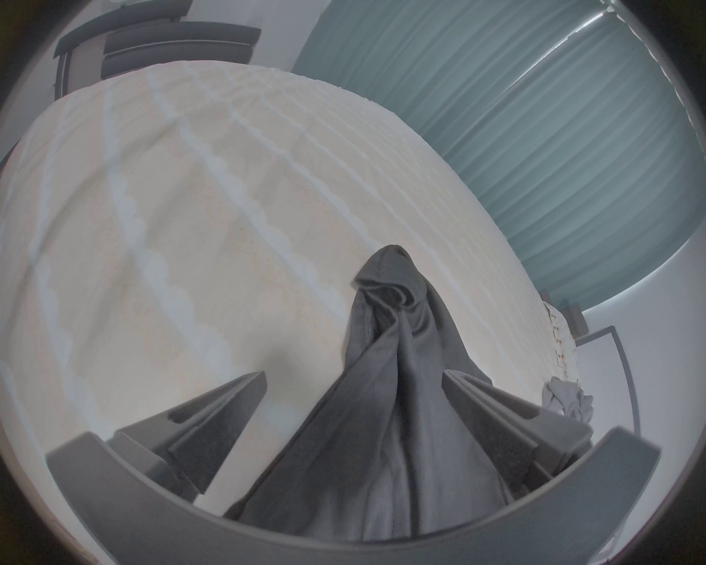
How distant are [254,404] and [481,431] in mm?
100

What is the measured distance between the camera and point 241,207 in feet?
0.394

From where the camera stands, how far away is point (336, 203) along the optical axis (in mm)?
176

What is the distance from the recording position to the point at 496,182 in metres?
0.978

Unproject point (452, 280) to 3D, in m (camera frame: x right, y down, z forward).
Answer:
(0.134, -0.002, 0.236)

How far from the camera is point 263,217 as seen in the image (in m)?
0.127

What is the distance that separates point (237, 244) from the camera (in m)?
0.108

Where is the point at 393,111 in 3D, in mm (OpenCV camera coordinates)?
(297, -1224, 1064)

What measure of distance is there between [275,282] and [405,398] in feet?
0.379

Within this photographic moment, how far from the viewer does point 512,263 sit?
640mm

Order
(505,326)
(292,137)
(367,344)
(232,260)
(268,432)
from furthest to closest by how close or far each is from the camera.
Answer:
(505,326), (292,137), (367,344), (232,260), (268,432)

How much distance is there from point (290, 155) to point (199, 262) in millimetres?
150

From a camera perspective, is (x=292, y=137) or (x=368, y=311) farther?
(x=292, y=137)

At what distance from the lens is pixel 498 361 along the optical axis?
22.2 cm

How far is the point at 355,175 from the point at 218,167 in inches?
6.21

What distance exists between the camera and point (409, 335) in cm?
13.2

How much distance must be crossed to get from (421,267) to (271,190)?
169 millimetres

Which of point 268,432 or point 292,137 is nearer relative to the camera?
point 268,432

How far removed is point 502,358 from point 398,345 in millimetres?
240

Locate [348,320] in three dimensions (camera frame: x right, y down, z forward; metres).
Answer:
(-0.003, 0.026, 0.127)

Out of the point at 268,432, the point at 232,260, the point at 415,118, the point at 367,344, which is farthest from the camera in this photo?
the point at 415,118

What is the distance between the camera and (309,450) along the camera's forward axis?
0.077m

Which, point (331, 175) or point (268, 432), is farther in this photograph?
point (331, 175)
